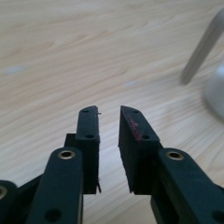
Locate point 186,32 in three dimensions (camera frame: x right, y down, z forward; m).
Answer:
(0.129, -0.141, 0.372)

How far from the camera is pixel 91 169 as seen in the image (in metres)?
0.08

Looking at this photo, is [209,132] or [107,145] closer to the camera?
[107,145]

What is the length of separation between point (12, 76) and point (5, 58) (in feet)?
0.12

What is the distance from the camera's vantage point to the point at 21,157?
142mm

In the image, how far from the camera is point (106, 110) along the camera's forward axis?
19.5 centimetres

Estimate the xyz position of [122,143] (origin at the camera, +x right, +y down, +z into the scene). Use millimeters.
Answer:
(5, 15, 98)

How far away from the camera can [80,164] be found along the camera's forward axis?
6.6 centimetres

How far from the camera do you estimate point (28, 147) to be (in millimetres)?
149

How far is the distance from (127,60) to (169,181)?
22.1 cm

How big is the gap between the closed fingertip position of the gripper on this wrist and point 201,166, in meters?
0.10

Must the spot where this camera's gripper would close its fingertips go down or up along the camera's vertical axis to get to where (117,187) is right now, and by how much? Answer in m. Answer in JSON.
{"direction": "down", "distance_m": 0.045}

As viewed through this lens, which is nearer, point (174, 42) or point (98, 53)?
point (98, 53)

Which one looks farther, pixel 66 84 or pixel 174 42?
pixel 174 42

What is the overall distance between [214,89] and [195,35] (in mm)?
187

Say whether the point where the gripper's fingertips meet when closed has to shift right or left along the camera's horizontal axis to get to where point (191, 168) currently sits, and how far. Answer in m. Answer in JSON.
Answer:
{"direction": "right", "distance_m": 0.029}

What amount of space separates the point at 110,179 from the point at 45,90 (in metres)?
0.11

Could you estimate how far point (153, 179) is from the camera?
0.08 m

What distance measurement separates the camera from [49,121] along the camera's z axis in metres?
0.17

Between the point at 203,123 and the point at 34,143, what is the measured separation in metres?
0.16

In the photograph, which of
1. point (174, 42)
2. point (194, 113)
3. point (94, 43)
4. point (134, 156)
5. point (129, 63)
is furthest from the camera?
point (174, 42)

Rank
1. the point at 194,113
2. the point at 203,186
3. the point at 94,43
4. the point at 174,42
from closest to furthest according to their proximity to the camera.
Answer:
1. the point at 203,186
2. the point at 194,113
3. the point at 94,43
4. the point at 174,42

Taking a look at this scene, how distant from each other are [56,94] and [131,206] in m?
0.12

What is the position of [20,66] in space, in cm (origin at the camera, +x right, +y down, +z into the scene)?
(-10.1, -5.1, 21.5)

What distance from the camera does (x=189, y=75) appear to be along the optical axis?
186 millimetres

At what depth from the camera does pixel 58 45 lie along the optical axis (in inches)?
10.30

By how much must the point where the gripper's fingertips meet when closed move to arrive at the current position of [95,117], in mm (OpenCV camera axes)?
(-4, -5, -22)
